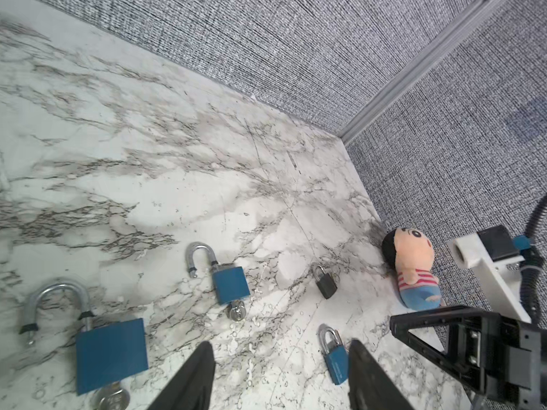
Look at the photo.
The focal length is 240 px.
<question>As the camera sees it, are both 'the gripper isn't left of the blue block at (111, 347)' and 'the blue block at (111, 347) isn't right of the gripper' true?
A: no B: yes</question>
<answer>B</answer>
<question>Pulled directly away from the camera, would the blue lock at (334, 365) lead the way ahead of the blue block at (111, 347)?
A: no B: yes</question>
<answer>A</answer>
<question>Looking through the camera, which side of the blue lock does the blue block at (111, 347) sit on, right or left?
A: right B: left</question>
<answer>B</answer>
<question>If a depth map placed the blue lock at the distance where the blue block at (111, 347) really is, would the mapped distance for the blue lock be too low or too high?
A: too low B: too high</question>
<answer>B</answer>
